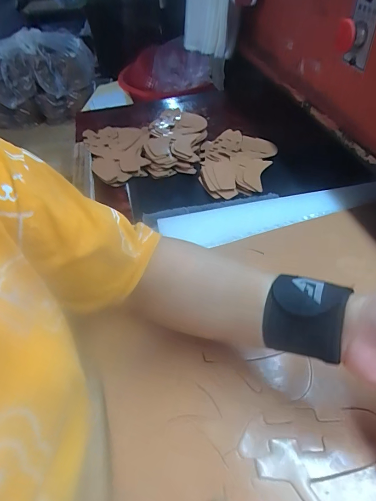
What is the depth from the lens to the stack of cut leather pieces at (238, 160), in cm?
64.9
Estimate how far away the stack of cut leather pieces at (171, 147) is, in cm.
69.8
